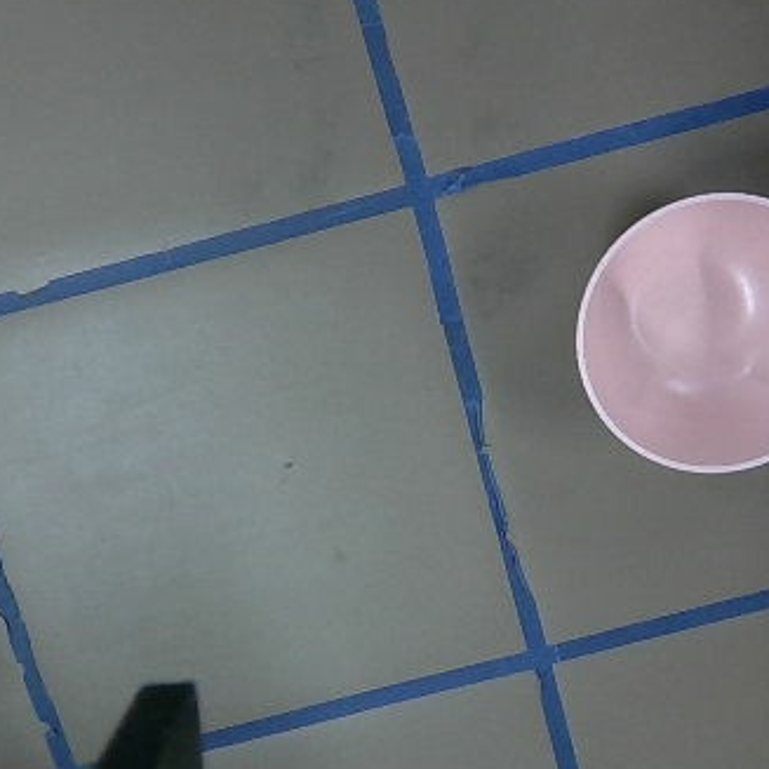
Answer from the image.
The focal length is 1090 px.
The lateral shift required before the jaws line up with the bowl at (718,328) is eleven centimetres to the right.
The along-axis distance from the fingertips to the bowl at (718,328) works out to thirty-five centimetres.
